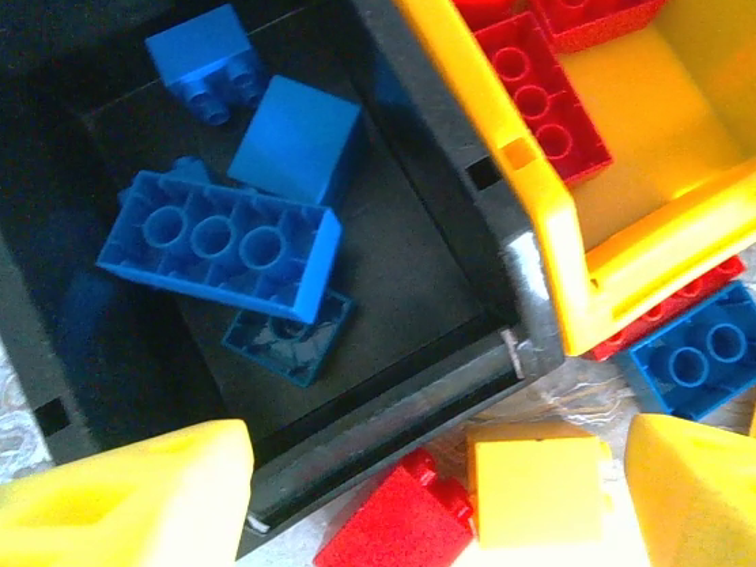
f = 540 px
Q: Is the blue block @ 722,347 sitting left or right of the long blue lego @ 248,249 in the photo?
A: right
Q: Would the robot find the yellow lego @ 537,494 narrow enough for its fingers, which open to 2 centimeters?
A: no
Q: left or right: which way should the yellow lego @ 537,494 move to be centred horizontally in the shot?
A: left
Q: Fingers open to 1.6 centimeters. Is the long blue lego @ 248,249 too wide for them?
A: yes
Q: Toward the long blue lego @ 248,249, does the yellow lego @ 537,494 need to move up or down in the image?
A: up
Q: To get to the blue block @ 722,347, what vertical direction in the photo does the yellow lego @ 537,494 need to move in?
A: up
